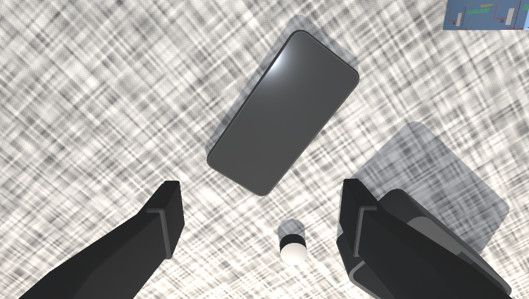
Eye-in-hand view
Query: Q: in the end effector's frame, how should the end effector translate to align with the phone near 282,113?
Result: Go 0.02 meters right and 0.00 meters up.
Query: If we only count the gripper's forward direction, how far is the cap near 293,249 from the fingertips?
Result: 0.15 meters.
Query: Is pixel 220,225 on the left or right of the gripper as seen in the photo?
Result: Confirmed: left.
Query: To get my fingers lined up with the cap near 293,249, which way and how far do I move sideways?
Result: I'd say 0.03 meters right.
